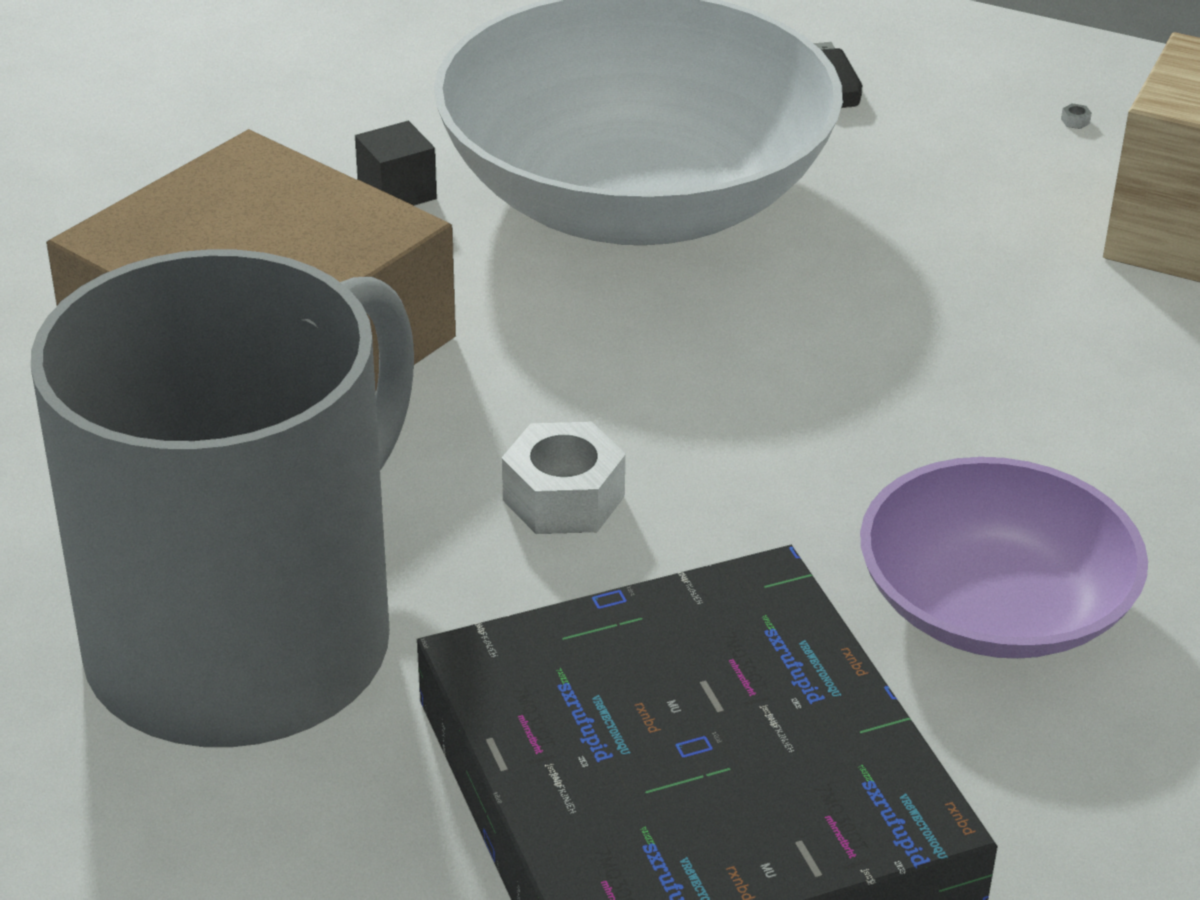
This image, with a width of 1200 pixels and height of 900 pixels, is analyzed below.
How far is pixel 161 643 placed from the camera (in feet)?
1.977

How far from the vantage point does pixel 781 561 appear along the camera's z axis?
648 millimetres

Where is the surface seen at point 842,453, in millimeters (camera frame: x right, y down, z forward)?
(75, 1, 726)

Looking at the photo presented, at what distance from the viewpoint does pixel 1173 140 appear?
774mm

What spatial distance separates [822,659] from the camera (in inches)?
24.31

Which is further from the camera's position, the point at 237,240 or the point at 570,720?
the point at 237,240

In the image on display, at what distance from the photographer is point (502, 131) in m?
0.845

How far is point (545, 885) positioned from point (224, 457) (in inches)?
5.05

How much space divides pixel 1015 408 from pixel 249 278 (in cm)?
25.7

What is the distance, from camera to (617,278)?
2.622 ft

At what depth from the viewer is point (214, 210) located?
2.448 feet

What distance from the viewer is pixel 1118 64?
0.919 m

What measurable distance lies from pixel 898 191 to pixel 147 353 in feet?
1.043

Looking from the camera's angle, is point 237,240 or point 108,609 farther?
point 237,240

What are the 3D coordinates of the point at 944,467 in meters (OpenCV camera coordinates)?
(0.101, 0.005, 0.688)

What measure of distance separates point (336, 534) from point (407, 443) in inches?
5.12
